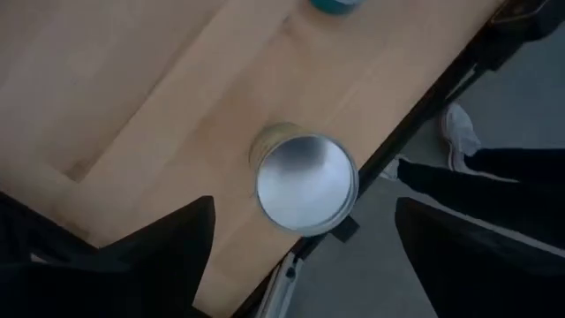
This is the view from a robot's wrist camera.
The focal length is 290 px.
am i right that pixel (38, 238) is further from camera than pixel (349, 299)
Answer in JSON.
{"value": false}
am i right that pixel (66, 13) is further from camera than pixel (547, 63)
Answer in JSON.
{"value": false}
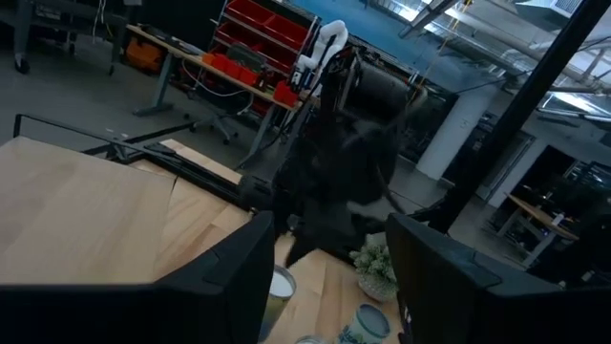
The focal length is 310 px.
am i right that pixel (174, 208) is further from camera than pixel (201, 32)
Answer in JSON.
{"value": false}
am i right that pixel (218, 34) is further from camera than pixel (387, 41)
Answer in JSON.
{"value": false}
